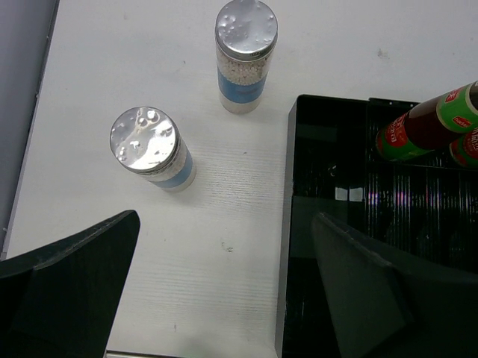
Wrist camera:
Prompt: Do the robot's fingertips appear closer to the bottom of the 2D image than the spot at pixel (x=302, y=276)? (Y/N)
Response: N

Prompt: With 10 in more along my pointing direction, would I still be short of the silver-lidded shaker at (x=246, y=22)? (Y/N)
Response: N

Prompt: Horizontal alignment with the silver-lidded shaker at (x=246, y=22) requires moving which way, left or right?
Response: right

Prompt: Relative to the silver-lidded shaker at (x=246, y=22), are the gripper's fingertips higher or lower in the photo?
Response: lower

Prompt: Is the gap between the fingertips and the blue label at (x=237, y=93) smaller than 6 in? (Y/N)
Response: N

